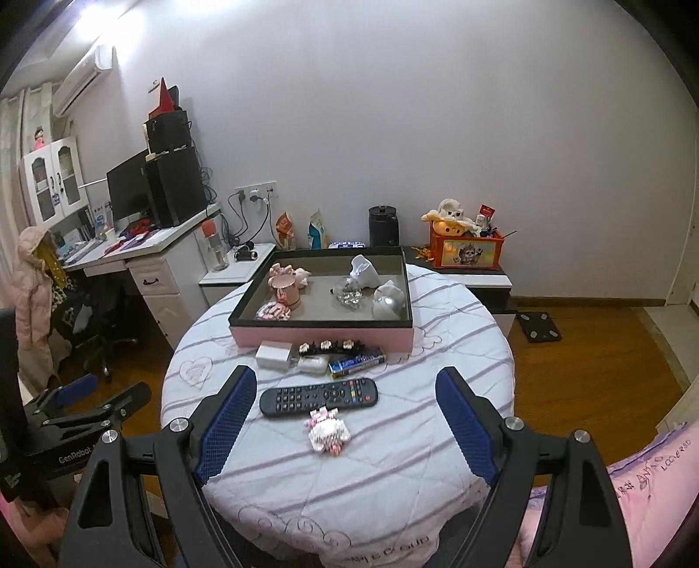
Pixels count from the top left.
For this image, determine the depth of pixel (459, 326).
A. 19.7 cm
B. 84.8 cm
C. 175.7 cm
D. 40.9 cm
D.
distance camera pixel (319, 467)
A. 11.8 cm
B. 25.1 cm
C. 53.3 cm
B.
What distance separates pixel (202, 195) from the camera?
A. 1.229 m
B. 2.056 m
A.
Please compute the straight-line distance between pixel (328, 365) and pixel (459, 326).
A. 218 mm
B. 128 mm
A.
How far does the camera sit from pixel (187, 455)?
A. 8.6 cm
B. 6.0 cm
B.
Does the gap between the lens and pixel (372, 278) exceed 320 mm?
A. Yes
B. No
A.
